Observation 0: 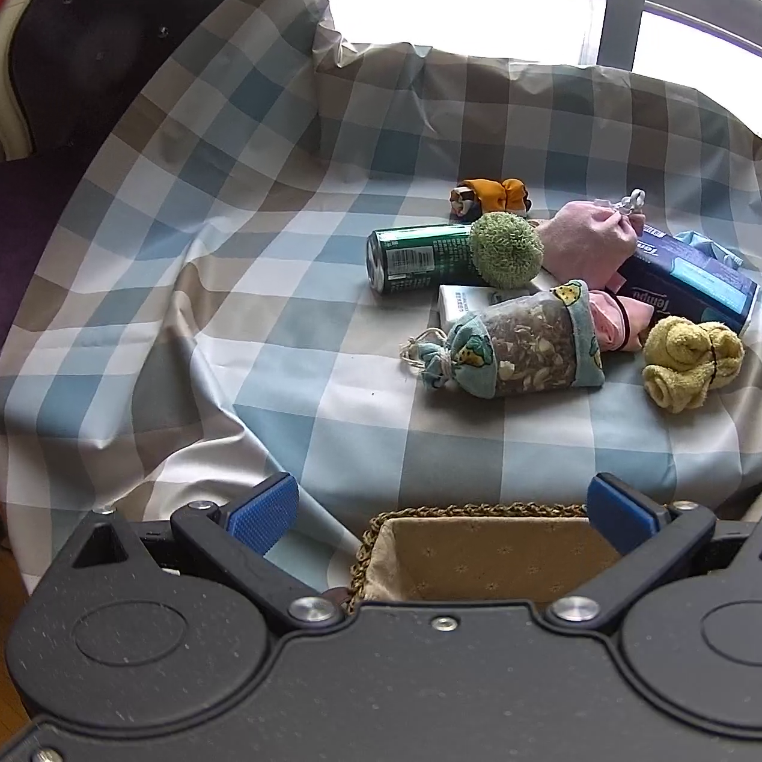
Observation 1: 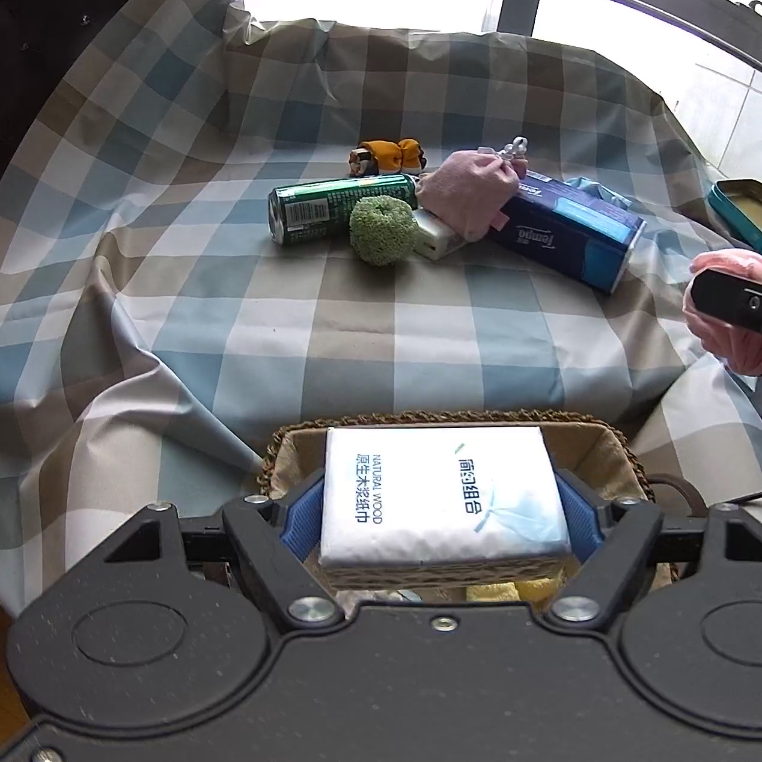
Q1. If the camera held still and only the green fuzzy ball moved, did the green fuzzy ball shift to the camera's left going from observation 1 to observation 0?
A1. no

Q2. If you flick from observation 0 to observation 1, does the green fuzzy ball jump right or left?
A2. left

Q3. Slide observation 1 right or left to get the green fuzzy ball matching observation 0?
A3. right

